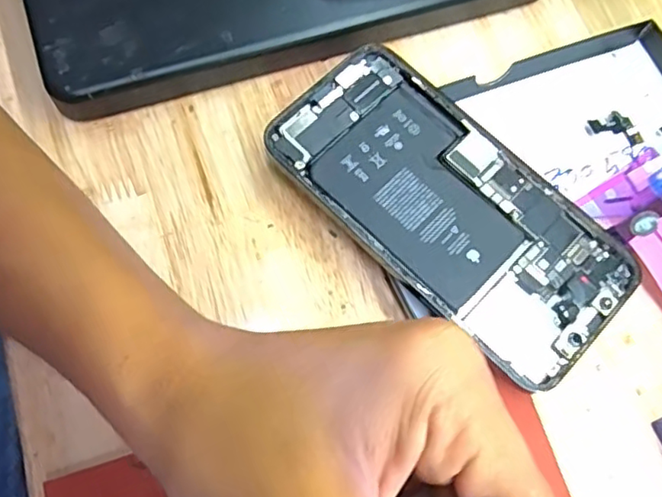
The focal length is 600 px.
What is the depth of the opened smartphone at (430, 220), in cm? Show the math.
Opposite edges: (309, 88), (596, 339)
True span across the line of sight ≈ 16.4 cm
Span in the image = √((596 − 309)² + (339 − 88)²) = 381 px
Depth = focal length × true span ÷ span in the image = 600 × 16.4 ÷ 381 = 25.8 cm
